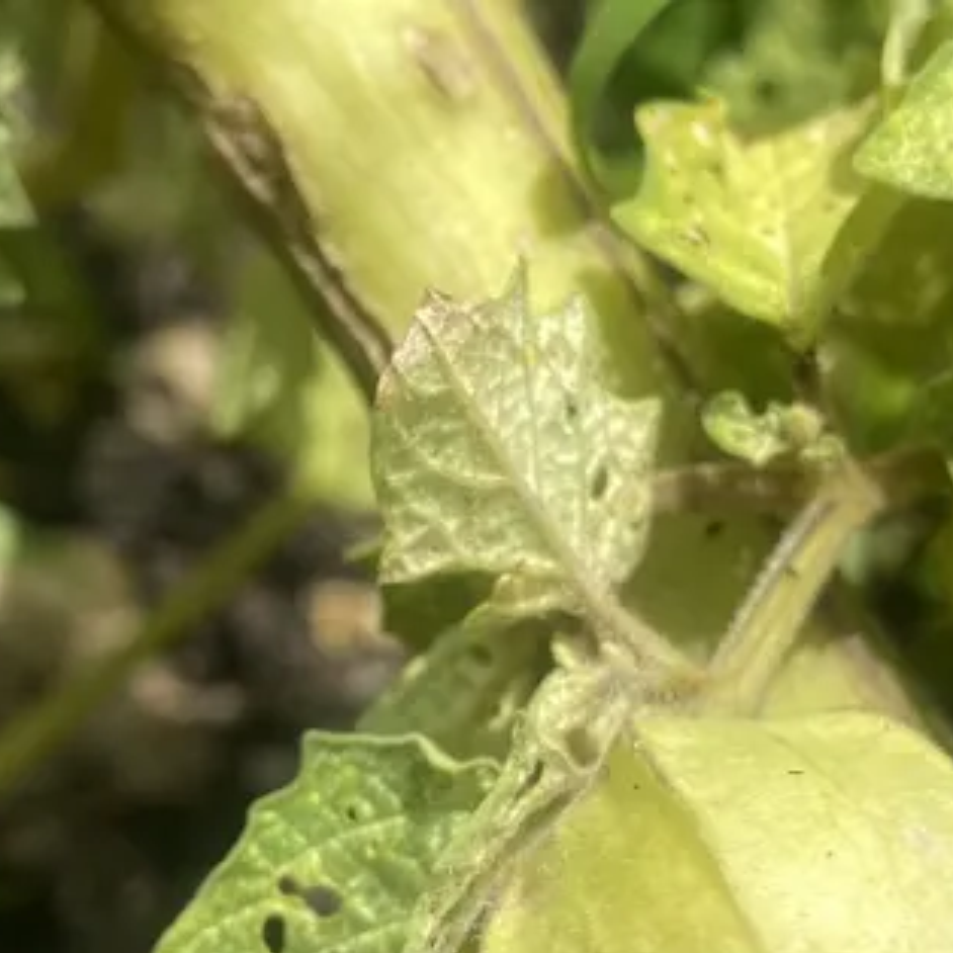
From the lens, point (x=875, y=875) is about 187 mm away.
The range from the camera to point (x=787, y=808) is 188 mm.
Relative to the camera, the leaf with holes at (x=511, y=456) sits at a depth of 198 mm.
